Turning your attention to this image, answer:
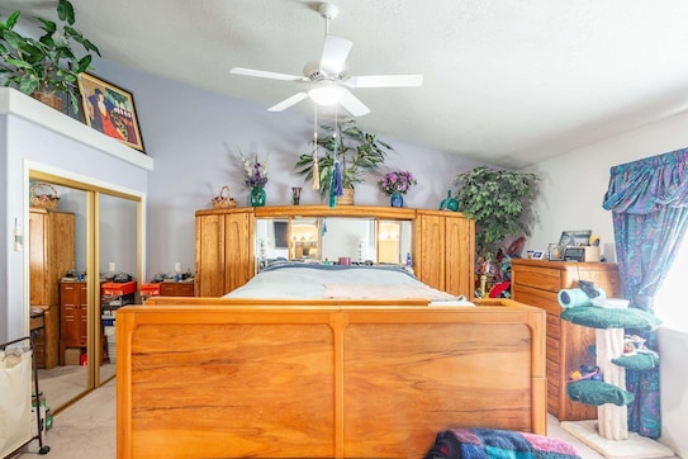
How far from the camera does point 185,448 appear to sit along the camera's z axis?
54.6 inches

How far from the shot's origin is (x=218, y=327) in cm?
142

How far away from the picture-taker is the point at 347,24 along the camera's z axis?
2352 mm

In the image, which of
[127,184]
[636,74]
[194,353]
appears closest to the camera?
[194,353]

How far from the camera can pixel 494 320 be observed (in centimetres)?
146

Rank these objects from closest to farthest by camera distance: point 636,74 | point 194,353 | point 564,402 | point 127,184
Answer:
1. point 194,353
2. point 636,74
3. point 564,402
4. point 127,184

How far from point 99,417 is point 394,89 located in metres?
3.60

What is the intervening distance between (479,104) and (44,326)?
4.04 m

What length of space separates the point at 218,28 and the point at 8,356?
2681 mm

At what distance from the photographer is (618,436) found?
96.0 inches

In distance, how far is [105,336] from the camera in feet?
11.7

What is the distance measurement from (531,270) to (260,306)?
2636 millimetres

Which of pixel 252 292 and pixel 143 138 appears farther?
pixel 143 138

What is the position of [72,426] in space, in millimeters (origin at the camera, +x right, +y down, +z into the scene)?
(-2034, 1481, 2658)

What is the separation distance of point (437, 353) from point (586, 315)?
5.21ft

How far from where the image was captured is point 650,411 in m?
2.46

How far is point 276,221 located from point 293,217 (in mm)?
205

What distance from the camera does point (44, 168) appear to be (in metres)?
2.77

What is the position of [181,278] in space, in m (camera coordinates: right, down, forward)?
(-1.99, 0.60, 4.40)

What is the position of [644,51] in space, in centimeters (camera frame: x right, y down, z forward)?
(159, -94, 192)

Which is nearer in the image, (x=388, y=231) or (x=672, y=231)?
(x=672, y=231)

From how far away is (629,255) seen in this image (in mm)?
2676

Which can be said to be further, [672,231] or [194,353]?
[672,231]
